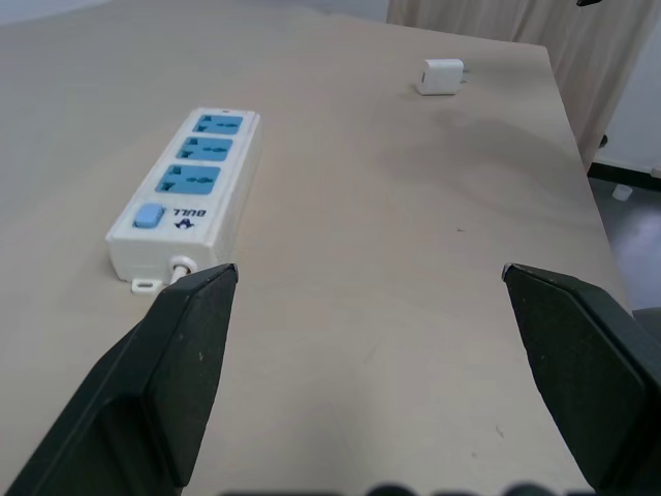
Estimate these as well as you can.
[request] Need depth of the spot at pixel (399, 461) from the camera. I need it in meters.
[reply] 0.158
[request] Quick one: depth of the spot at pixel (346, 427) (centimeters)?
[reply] 16.7
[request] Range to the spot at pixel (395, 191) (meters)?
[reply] 0.302
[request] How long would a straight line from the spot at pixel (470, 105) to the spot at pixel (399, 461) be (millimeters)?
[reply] 397
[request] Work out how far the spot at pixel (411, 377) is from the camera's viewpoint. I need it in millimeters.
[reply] 186
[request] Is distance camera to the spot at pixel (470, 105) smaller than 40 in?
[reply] Yes.
